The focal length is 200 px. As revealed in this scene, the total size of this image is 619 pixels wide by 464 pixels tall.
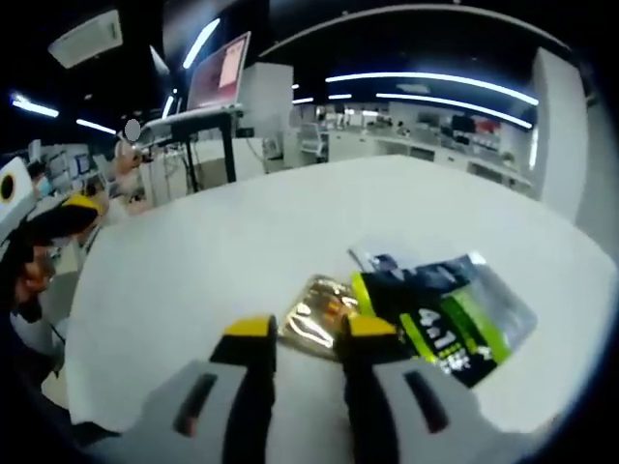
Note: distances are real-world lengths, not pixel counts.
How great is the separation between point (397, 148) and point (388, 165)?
220.2 centimetres

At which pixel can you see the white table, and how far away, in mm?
(222, 251), 209 mm

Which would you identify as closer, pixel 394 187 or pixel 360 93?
pixel 394 187

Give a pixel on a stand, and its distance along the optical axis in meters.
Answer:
(229, 147), 0.656 meters

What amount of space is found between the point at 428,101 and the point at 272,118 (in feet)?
12.168

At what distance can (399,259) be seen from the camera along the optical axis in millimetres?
193

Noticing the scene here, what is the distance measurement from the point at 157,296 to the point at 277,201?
23.7 centimetres

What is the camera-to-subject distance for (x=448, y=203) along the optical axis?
33.4cm

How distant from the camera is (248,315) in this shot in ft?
0.451

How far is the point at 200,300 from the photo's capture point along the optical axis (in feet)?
0.483

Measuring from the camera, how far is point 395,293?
0.142m

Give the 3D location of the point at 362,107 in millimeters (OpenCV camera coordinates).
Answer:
(1354, -3061, 4336)

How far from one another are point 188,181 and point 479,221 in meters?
1.776

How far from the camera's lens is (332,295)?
0.496ft

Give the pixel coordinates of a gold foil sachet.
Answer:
(314, 311)

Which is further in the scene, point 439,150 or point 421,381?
point 439,150

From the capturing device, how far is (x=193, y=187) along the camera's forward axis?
1.329 m

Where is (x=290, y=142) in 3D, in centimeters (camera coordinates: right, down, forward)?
(-32.2, -155.6, 341.4)

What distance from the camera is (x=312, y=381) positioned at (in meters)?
0.094

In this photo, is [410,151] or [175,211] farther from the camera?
[410,151]
